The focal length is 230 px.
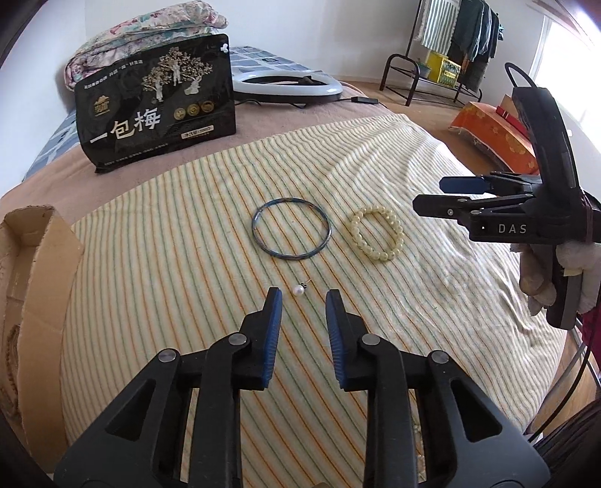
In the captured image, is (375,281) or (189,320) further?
(375,281)

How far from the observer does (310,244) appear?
197 mm

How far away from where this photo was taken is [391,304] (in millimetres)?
173

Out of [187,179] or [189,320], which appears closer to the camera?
[189,320]

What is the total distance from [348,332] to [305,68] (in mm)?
859

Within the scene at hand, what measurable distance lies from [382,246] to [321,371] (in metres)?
0.123

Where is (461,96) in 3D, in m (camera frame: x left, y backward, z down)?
(-2.031, -2.011, -1.789)

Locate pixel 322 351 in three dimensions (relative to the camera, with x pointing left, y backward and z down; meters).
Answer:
(-0.015, -0.146, 0.079)

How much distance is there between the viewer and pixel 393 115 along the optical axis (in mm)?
397

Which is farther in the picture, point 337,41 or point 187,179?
point 337,41

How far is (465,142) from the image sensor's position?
3.993ft

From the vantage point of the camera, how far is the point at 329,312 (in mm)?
102

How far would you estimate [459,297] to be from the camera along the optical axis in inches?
7.07

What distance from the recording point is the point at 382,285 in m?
0.182

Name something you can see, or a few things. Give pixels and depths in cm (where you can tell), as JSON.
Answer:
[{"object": "clothes rack", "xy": [451, 49]}, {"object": "cream bead bracelet", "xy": [378, 234]}, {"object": "cardboard box", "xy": [34, 270]}, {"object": "small pearl earring", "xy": [299, 290], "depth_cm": 16.9}, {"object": "black snack bag", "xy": [156, 101], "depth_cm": 22.2}, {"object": "thin blue bangle", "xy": [291, 233]}]

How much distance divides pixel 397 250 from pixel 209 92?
11.56 inches

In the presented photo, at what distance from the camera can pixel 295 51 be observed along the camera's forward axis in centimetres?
126.8
